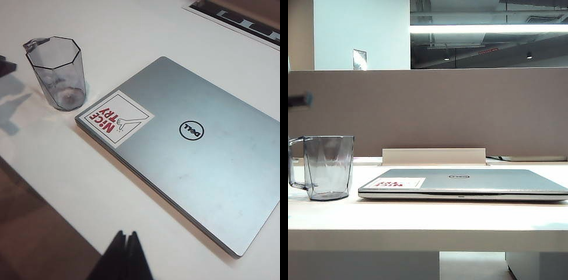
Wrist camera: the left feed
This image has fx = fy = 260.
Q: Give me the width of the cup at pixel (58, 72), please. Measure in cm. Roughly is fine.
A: About 7 cm, judging by the image.
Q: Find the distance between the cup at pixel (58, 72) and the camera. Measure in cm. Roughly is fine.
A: Close to 40 cm.
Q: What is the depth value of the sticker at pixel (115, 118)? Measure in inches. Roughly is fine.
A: About 17 in from the camera.
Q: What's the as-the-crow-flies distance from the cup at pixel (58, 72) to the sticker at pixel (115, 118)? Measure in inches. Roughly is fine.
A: Straight line: 4 in.
